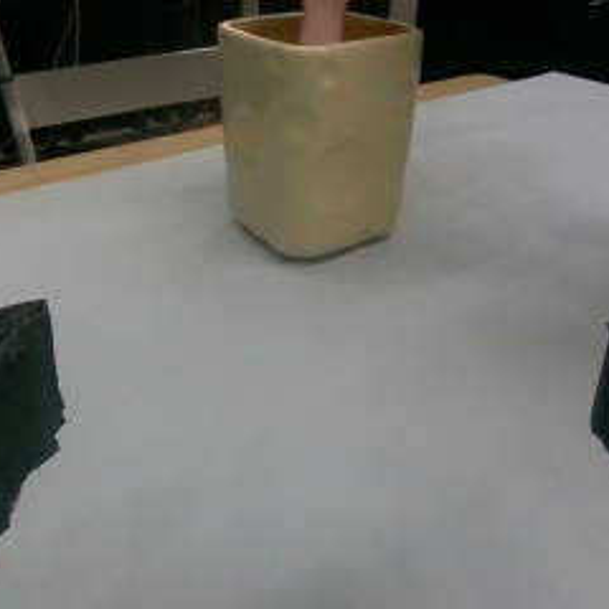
the cup @ (315, 100) real width ... 9.7 cm
